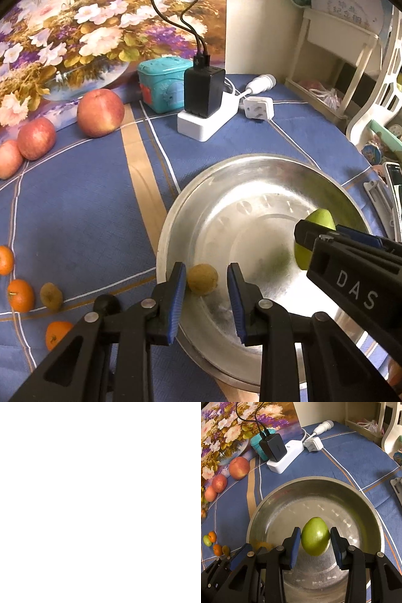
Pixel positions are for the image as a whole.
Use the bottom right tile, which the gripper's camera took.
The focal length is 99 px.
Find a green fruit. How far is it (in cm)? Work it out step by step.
Location: (315, 536)
Opposite edges: (303, 549), (327, 525)
Size in pixels = sqrt((327 - 303)^2 + (549 - 525)^2) = 34 px
Physical size ≈ 4.1 cm
Distance from the camera = focal length * physical size / size in pixels = 99 * 4.1 / 34 = 11.9 cm
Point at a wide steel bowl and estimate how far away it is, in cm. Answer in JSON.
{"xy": [315, 478], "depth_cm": 17.8}
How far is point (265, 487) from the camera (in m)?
0.222
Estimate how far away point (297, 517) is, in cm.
18.5
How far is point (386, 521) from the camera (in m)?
0.156
